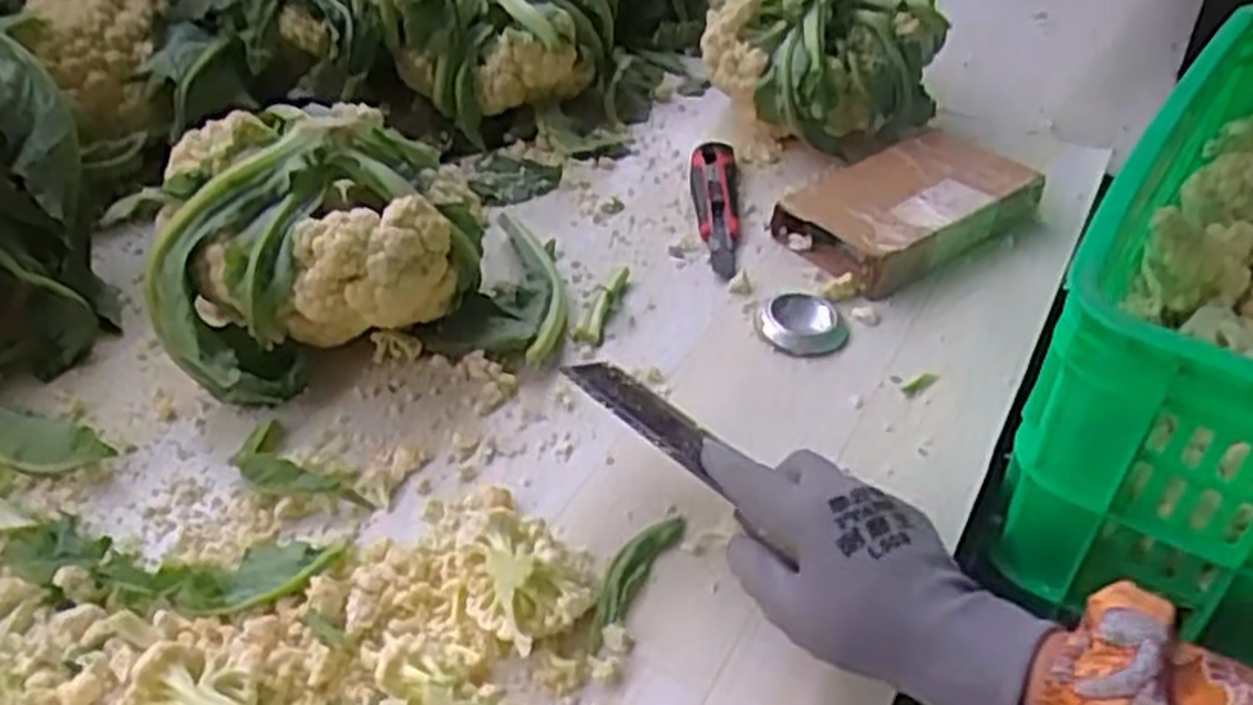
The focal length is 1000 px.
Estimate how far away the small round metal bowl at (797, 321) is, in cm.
68.4
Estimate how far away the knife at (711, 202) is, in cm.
80.4
